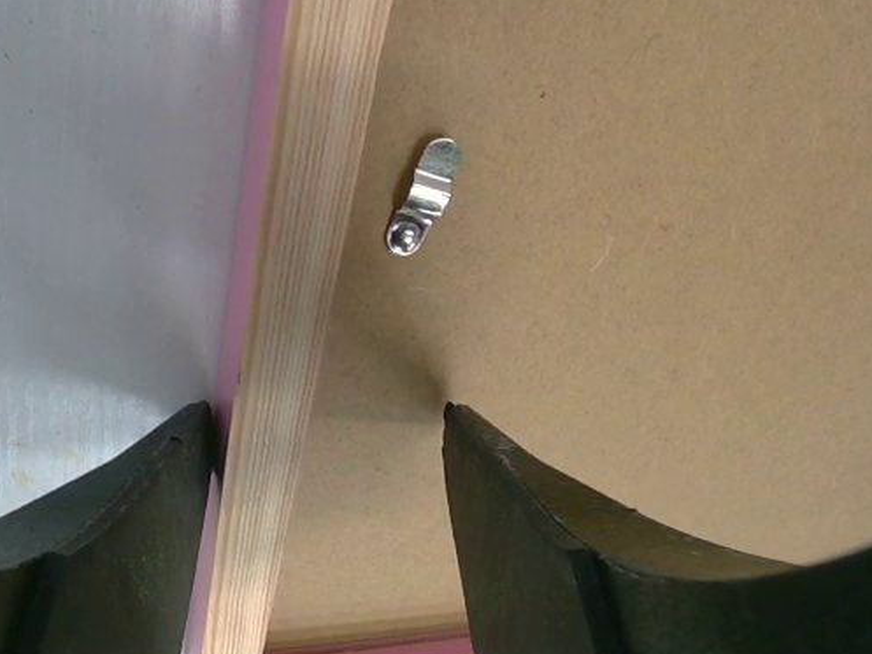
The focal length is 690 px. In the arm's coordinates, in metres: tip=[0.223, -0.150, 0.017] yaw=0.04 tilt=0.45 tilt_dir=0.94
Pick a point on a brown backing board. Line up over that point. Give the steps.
Brown backing board: pixel (648, 284)
Where the gripper would land: (329, 418)
Error right in the picture ~ 0.073 m
Error up in the picture ~ 0.023 m
Picture right, in the arm's axes = (cos(yaw), sin(yaw)) = (cos(0.04), sin(0.04)) = (0.999, 0.040)
Picture up, in the arm's axes = (-sin(yaw), cos(yaw)) = (-0.040, 0.999)
Move = error right * picture right + error up * picture up = 0.073 * (0.999, 0.040) + 0.023 * (-0.040, 0.999) = (0.072, 0.026) m
Goal = tip + move = (0.223, -0.150) + (0.072, 0.026) = (0.295, -0.124) m
Distance to move = sqrt(0.072**2 + 0.026**2) = 0.077 m
Lined up already (within 0.02 m)? 0.077 >= 0.02, so no
